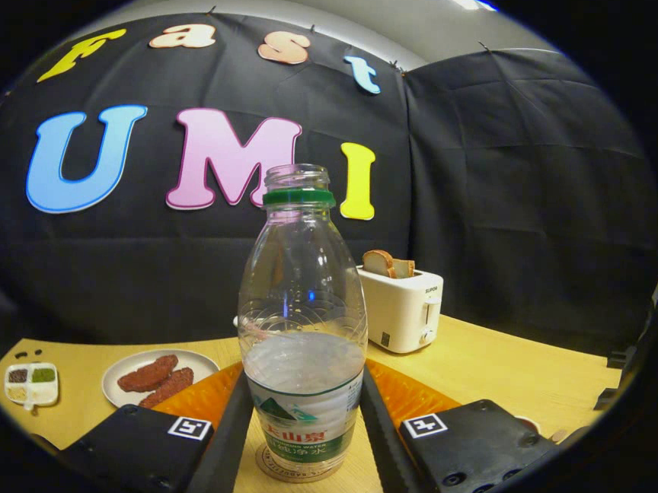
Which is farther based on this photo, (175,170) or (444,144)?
(444,144)

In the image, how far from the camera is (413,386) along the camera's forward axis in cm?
9.8

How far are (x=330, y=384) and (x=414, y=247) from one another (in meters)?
0.983

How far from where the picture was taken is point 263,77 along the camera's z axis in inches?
21.95

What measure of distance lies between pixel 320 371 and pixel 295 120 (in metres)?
0.726

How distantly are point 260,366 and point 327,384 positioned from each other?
0.098 feet

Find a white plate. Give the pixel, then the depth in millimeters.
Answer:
[120,372], 240 millimeters

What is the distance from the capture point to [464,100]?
2.797 feet

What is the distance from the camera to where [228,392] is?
0.092 meters

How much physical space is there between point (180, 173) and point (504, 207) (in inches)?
40.78

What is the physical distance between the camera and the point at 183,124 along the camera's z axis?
43.5 centimetres

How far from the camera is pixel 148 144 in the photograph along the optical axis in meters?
0.393

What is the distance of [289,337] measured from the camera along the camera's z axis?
91 millimetres

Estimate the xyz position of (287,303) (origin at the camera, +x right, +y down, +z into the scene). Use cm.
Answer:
(-1.6, 2.5, 9.2)

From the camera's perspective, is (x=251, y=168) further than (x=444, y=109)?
No

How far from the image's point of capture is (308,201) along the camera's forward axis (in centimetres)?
10.0

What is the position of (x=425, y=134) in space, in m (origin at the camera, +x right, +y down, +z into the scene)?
(0.451, -0.596, 0.984)

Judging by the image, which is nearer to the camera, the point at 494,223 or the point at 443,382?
the point at 443,382

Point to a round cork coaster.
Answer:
(271, 465)

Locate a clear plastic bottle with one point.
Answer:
(303, 334)

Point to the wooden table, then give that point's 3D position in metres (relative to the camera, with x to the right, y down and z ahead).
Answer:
(501, 372), at (0.321, 0.251, 0.313)

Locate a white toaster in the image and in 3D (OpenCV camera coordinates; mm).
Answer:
(402, 307), at (127, 118, 401)
